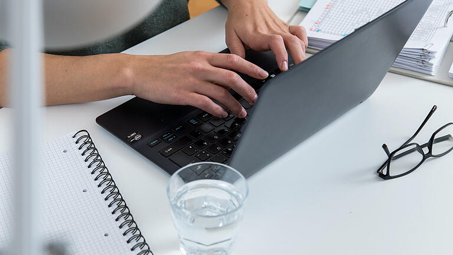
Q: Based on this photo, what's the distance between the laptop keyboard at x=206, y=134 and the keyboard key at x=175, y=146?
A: 4.6 cm
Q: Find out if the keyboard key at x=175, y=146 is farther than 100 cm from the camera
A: no
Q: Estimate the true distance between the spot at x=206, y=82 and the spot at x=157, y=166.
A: 14.4 cm
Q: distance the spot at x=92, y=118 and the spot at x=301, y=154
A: 28.3 cm
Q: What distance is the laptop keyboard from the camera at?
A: 83.2 cm
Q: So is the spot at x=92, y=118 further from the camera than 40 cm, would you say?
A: yes
